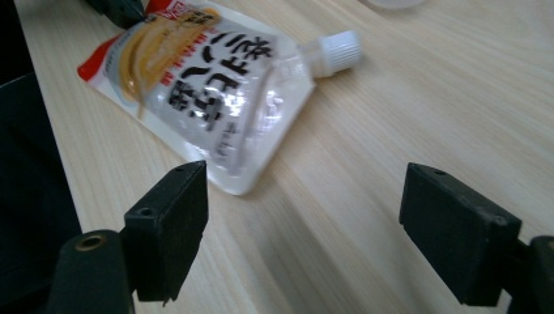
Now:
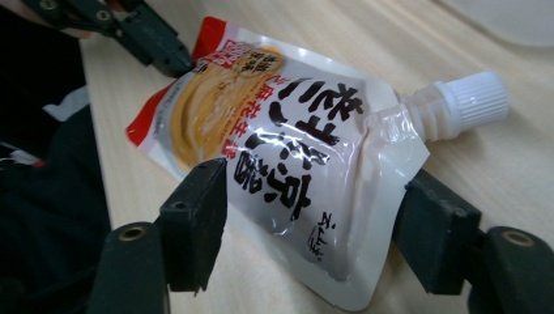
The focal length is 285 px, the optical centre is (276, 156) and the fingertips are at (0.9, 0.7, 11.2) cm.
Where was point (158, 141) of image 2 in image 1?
[107, 77]
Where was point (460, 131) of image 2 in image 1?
[334, 71]
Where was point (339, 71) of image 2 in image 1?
[259, 29]
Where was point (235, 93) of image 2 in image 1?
[177, 38]
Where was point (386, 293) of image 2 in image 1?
[277, 179]
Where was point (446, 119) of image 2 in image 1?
[324, 63]
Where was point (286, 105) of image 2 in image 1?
[215, 48]
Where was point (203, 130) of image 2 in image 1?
[147, 65]
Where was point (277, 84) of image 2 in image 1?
[211, 33]
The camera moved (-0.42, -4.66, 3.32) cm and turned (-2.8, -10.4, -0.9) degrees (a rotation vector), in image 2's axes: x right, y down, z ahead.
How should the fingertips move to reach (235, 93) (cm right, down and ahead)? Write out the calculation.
In image 1: (177, 38)
Lens distortion: small
Corrected for the turn = (177, 38) rotated by (2.8, 10.4, 0.9) degrees = (233, 26)
Shift in y = 26 - 93 = -67 px
Pixels from centre = 26 - 156 = -130 px
Depth = (focal length · move down - pixels from centre · move ahead) / shift = (285 · (-4.66) - (-130) · 3.32) / (-67) = (-1328.1 - (-431.6)) / (-67) = -896.5 / (-67) = 13.4 cm
Right of the camera = (x - centre x) · depth / focal length = (235 - 276) · 13.4 / 285 = -1.9 cm
Down from the camera = (y - centre y) · depth / focal length = (93 - 156) · 13.4 / 285 = -3.0 cm
Offset = (right, down, depth) - fingertips = (-1.9, -3.0, 13.4) - (0.9, 0.7, 11.2) = (-2.8, -3.7, 2.2) cm
If I closed now, would that point be between the fingertips? no
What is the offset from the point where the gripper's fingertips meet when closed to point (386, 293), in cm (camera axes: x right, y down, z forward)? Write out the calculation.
In image 1: (277, 179)
Lens distortion: small
Corrected for the turn = (277, 179) rotated by (2.8, 10.4, 0.9) degrees = (329, 166)
Shift in y = 166 - 293 = -127 px
Pixels from centre = 166 - 156 = 10 px
Depth = (focal length · move down - pixels from centre · move ahead) / shift = (285 · (-4.66) - 10 · 3.32) / (-127) = (-1328.1 - 33.2) / (-127) = -1361.3 / (-127) = 10.7 cm
Right of the camera = (x - centre x) · depth / focal length = (386 - 276) · 10.7 / 285 = 4.1 cm
Down from the camera = (y - centre y) · depth / focal length = (293 - 156) · 10.7 / 285 = 5.1 cm
Offset = (right, down, depth) - fingertips = (4.1, 5.1, 10.7) - (0.9, 0.7, 11.2) = (3.2, 4.4, -0.5) cm
If I closed now, would that point be between the fingertips? no
